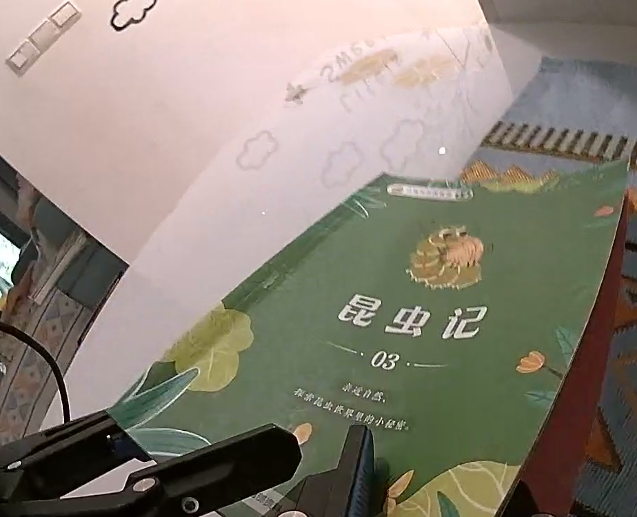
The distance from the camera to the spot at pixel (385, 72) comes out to 45.9 centimetres.
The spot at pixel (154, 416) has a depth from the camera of 15.3 centimetres.
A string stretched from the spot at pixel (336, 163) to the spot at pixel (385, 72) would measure 16.6 centimetres.
